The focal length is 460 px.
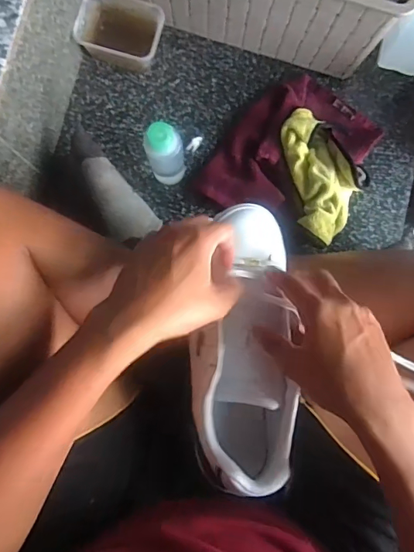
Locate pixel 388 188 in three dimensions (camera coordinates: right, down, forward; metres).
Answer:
(0.266, -0.129, 0.659)

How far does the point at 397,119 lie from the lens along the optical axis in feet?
2.189

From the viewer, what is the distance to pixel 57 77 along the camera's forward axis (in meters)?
0.597

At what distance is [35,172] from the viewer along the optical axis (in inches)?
23.81

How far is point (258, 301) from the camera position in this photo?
45.3 centimetres

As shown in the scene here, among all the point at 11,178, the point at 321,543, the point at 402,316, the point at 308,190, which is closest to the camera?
the point at 321,543

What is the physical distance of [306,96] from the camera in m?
0.647

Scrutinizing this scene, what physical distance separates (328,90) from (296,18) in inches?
5.12

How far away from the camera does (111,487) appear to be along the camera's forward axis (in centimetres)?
44.5

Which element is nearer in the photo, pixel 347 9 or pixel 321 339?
pixel 321 339

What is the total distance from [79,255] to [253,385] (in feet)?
0.672

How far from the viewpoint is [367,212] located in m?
0.654

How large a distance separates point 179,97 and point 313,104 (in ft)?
0.628

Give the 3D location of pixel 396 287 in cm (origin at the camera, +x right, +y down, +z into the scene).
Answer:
(21.0, 1.3, 49.9)

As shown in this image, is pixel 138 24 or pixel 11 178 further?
pixel 138 24

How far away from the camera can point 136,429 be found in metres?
0.475

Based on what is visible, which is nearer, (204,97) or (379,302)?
(379,302)

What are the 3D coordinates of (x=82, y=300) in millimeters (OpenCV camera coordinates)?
(-111, 21, 428)

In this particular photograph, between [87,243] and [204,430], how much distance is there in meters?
0.202

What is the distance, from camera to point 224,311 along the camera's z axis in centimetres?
39.1

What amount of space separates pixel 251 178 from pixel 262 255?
0.604 feet

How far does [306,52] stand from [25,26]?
352mm

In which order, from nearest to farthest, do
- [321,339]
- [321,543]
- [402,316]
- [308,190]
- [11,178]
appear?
[321,339] → [321,543] → [402,316] → [11,178] → [308,190]
